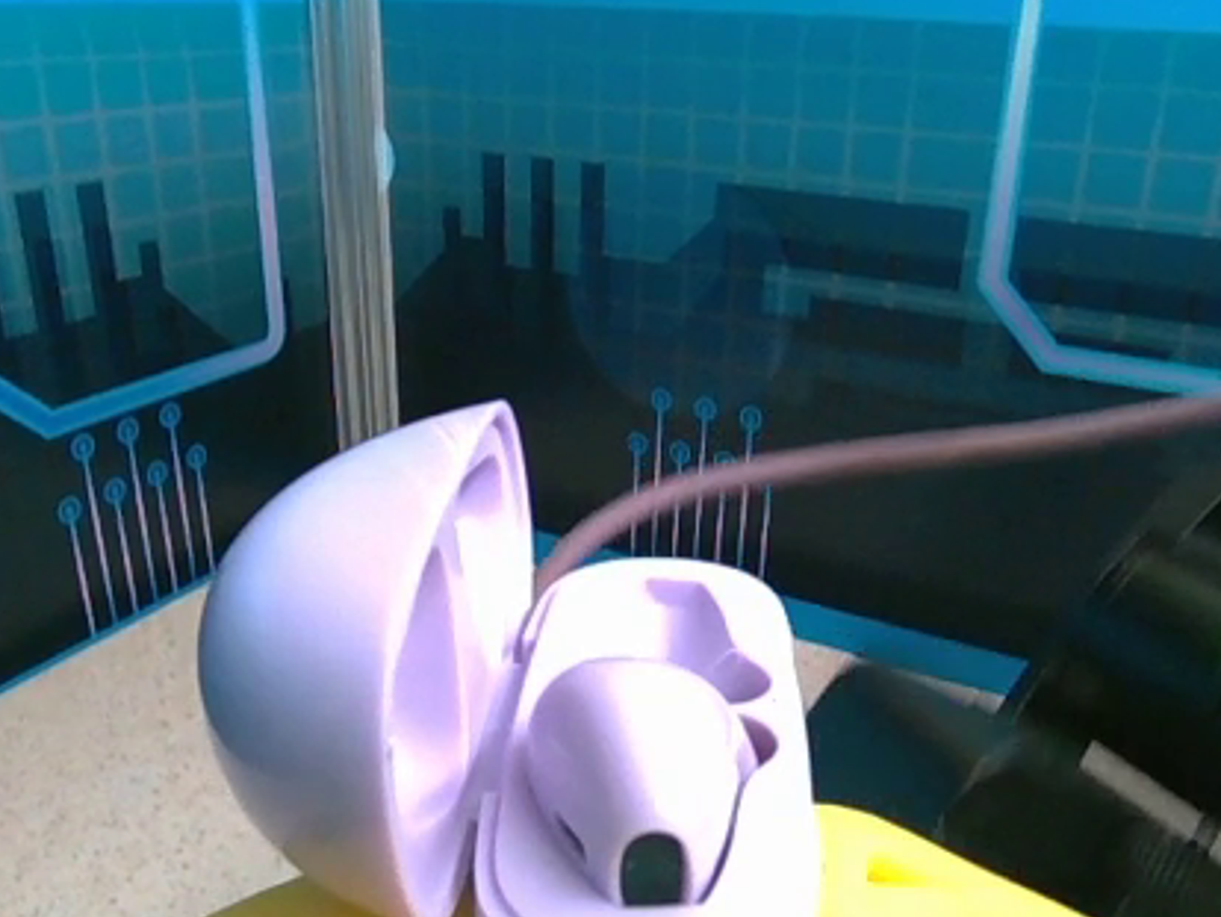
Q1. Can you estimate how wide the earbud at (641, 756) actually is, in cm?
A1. roughly 1.3 cm

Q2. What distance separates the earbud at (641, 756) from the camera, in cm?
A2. 6.1 cm from the camera.

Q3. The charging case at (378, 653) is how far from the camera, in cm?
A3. Approximately 5.9 cm.

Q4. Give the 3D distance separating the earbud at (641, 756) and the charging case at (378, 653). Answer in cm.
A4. ~1.5 cm

